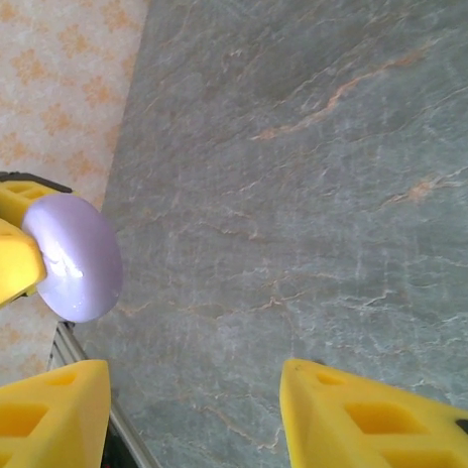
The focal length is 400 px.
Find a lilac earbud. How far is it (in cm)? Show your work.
Pixel: (81, 287)
Opposite edges: (59, 193), (90, 320)
Size in the image = √((90 − 59)² + (320 − 193)²) = 131 px
True size ≈ 4.7 cm
Depth = focal length × true size ÷ size in the image = 400 × 4.7 ÷ 131 = 14.4 cm
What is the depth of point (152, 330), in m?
0.51
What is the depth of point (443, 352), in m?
0.24
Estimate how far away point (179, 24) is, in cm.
58.0
